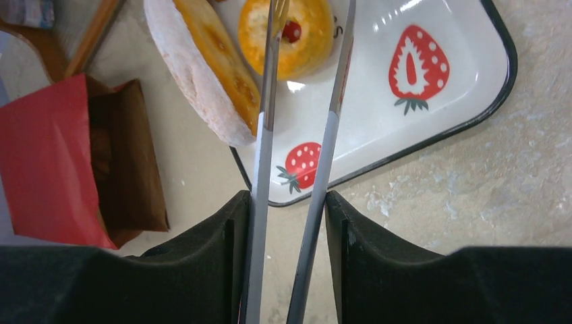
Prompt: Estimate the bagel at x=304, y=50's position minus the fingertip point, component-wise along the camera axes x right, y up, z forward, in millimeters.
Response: (12, 112, 93)

